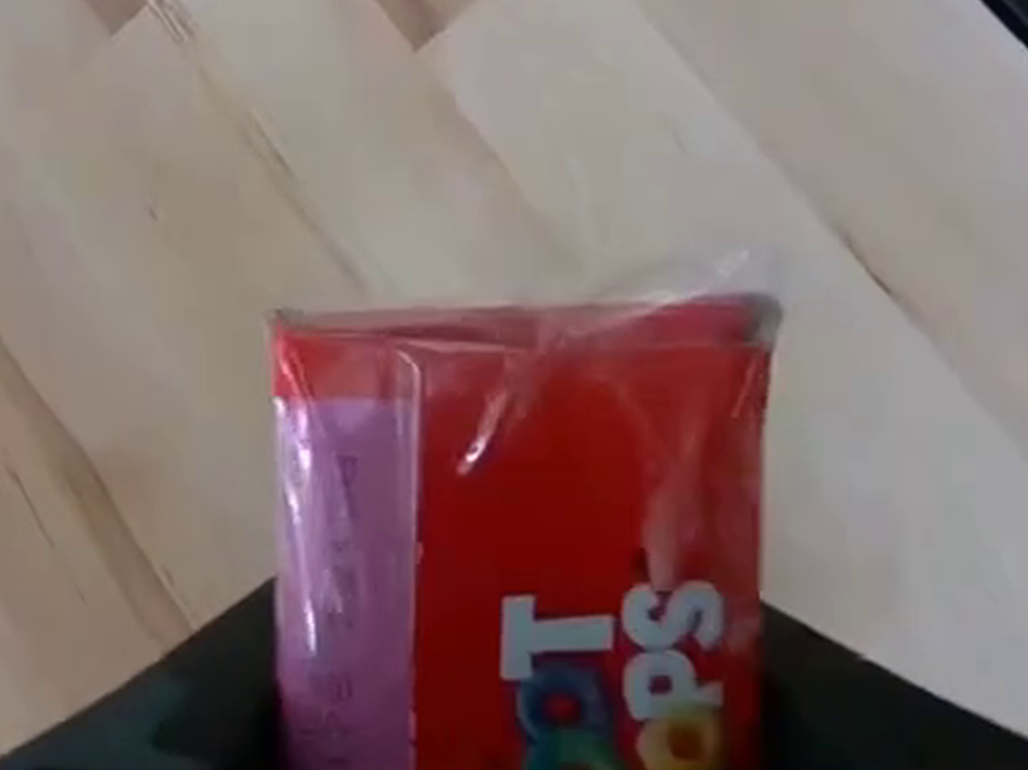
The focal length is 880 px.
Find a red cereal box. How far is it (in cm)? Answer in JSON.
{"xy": [524, 443], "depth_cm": 6.7}
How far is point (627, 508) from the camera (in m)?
0.068
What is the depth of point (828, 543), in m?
0.176
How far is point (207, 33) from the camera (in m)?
0.212
